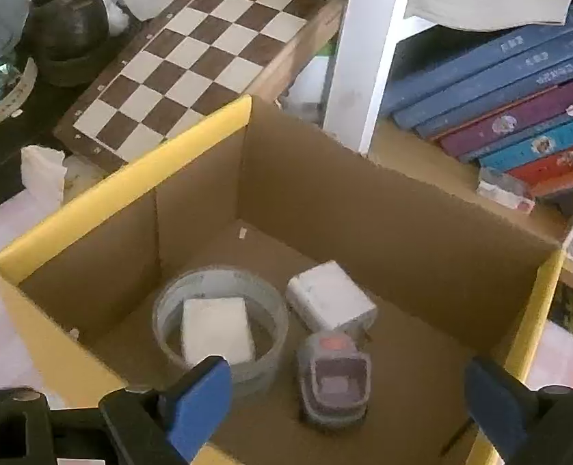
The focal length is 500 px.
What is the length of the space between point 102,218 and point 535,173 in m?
0.365

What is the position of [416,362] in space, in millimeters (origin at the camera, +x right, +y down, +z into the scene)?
(91, 93, 347)

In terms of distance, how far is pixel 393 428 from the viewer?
12.19 inches

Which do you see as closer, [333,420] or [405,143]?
[333,420]

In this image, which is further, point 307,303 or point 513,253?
point 307,303

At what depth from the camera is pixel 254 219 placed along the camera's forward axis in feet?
1.381

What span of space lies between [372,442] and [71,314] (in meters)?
0.203

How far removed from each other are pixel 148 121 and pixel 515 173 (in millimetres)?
330

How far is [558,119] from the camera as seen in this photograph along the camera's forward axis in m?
0.387

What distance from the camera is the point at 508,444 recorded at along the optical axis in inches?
3.75

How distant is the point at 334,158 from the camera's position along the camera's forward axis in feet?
1.116

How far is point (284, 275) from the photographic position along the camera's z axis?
1.299ft

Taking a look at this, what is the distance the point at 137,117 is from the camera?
1.350 ft

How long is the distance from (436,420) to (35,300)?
0.855 feet

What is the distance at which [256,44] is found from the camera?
0.419m

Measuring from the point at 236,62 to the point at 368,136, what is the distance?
0.427 feet

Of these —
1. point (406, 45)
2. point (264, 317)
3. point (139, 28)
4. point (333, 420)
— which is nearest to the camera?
point (333, 420)

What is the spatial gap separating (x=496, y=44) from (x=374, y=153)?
150 millimetres

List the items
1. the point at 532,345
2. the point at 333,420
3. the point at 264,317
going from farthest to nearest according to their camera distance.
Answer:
the point at 264,317 > the point at 333,420 > the point at 532,345

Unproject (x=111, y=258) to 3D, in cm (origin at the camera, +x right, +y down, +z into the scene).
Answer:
(-10.8, 1.5, 30.3)

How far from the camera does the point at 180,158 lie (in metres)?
0.316

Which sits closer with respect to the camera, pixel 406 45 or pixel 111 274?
pixel 111 274

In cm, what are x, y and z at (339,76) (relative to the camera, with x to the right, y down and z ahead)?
(4.1, -12.6, 39.9)
